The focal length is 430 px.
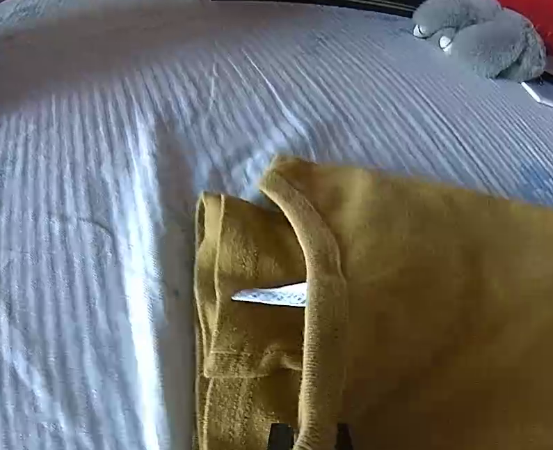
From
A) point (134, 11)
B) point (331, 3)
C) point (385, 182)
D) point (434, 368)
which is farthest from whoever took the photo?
point (331, 3)

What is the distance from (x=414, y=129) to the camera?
1.013 ft

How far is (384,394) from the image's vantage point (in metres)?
0.147

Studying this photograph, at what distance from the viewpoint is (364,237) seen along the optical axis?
0.607ft

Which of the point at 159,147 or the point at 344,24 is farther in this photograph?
the point at 344,24

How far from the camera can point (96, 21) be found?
1.345 feet

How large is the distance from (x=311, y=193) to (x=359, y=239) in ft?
0.121

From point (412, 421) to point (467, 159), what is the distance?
0.217m

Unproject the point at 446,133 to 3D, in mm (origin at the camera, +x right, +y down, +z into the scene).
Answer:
(130, -77, 314)

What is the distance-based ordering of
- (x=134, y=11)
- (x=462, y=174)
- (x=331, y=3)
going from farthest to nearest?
(x=331, y=3), (x=134, y=11), (x=462, y=174)

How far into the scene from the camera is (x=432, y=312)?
167 mm

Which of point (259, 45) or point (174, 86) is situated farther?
point (259, 45)

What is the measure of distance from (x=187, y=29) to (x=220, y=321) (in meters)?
0.333

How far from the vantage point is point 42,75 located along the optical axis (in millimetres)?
328

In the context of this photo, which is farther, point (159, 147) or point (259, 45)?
point (259, 45)

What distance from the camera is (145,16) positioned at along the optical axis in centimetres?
41.6

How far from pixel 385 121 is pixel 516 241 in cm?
14.3

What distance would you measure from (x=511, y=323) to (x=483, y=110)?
0.252 meters

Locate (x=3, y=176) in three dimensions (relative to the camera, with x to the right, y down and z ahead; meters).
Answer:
(-0.180, -0.043, 0.242)

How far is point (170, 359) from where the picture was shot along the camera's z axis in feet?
0.565

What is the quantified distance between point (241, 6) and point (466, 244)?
38.4cm

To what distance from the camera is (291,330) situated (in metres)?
0.164

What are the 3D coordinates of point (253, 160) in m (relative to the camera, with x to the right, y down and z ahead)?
(-0.014, -0.040, 0.262)
